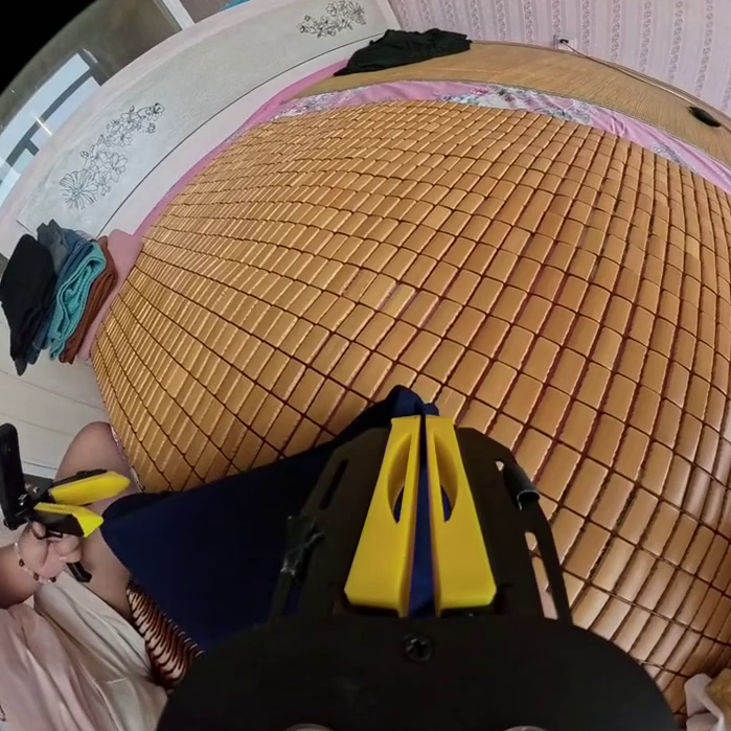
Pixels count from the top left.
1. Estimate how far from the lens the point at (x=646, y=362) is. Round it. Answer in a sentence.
It's roughly 20 cm from the lens.
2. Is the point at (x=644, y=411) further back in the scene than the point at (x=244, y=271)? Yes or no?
no
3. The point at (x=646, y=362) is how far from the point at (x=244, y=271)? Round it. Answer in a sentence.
My estimate is 53 cm.
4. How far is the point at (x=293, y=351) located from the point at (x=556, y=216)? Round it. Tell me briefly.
~36 cm
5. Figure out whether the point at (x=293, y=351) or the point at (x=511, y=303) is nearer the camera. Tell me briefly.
Closer: the point at (x=511, y=303)
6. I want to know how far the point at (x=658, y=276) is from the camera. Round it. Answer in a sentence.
The camera is 22 cm from the point at (x=658, y=276).
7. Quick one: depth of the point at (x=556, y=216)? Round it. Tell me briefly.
Roughly 30 cm from the viewpoint.
